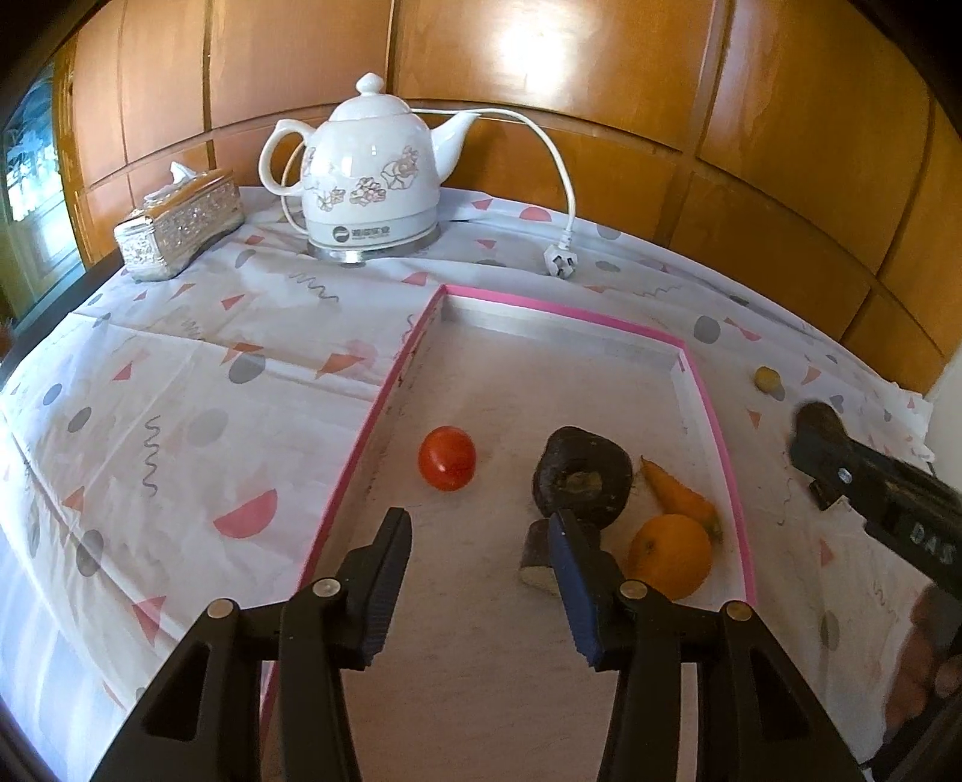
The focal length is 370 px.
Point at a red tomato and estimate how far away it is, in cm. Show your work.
Location: (445, 455)
Edge pixels: (447, 426), (447, 490)
Size in the image = 490 - 426 = 64 px
Physical size ≈ 2.9 cm
Distance = focal length * physical size / size in the image = 370 * 2.9 / 64 = 16.8 cm
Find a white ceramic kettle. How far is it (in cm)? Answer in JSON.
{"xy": [376, 169], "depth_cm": 26.4}
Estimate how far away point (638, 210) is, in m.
0.38
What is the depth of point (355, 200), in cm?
27.9
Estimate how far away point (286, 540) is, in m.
0.15
